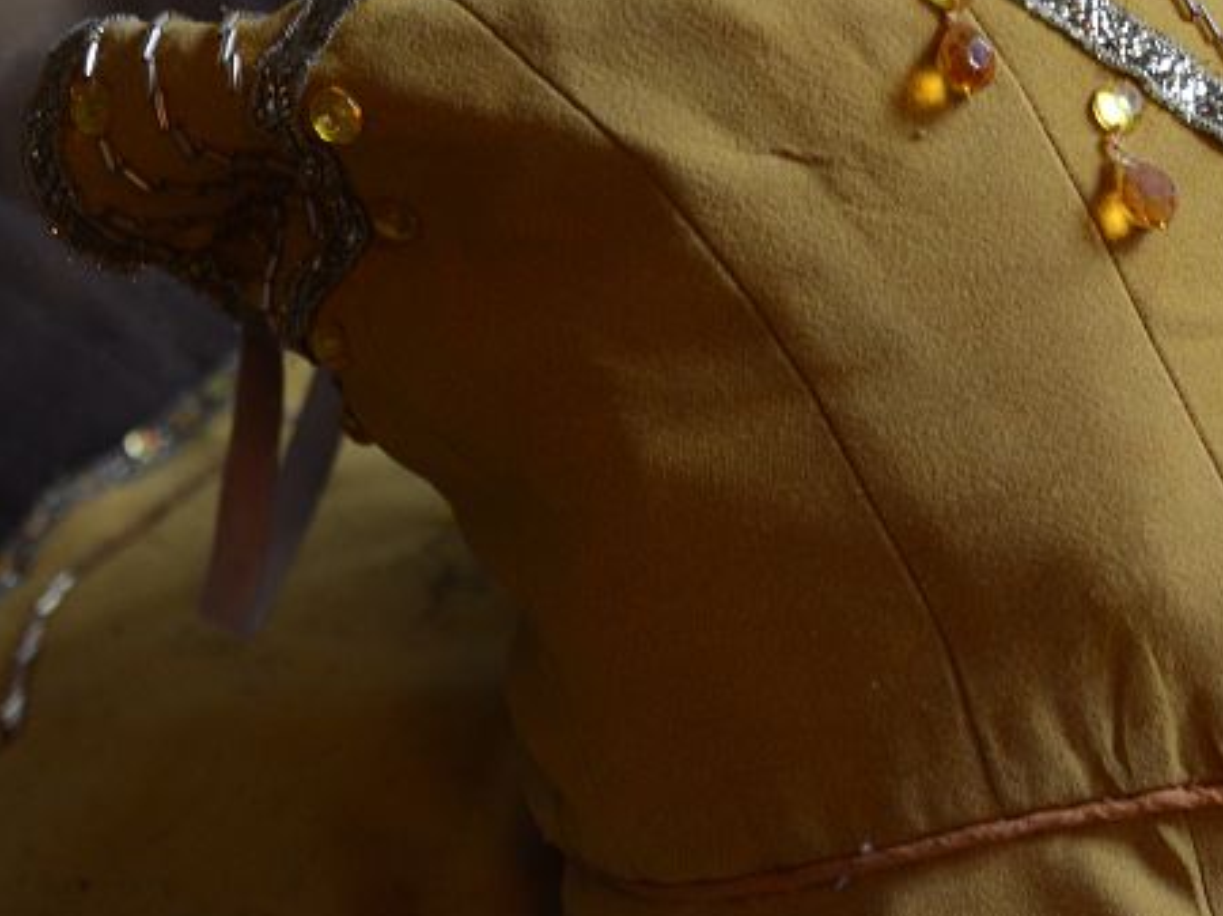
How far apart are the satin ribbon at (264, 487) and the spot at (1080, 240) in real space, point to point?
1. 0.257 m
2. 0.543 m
1
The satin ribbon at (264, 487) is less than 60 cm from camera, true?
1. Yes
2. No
2
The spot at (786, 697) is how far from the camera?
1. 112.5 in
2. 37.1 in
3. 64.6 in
2
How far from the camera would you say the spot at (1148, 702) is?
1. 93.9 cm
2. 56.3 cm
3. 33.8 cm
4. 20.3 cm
1
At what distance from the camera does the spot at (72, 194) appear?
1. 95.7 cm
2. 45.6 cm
1
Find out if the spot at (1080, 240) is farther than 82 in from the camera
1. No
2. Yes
1
